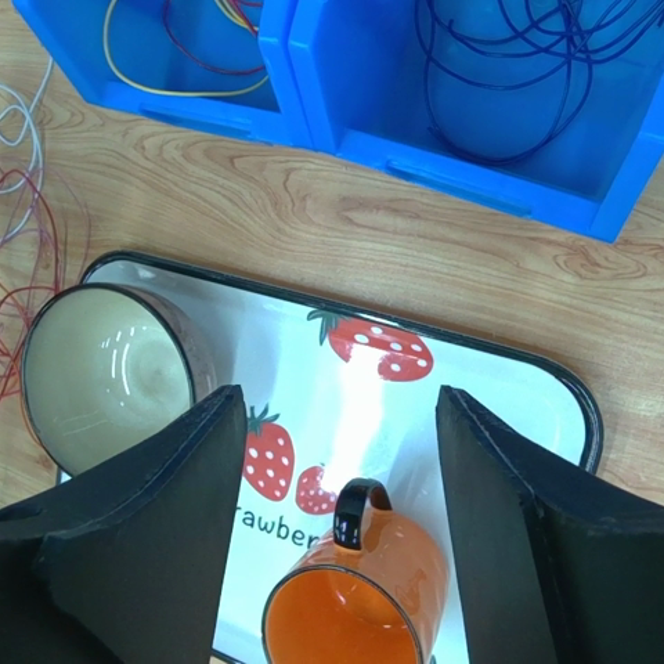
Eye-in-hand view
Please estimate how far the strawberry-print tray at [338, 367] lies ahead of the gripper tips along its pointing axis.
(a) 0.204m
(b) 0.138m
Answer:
b
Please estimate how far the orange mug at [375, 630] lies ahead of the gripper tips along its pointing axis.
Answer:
0.006m
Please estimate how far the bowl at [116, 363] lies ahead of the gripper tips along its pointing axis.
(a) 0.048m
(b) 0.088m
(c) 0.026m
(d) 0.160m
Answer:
d
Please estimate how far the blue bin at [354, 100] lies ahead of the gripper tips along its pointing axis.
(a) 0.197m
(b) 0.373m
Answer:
a
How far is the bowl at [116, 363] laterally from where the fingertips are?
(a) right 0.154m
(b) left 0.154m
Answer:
b
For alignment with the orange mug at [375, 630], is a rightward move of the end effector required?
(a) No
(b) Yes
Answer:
b
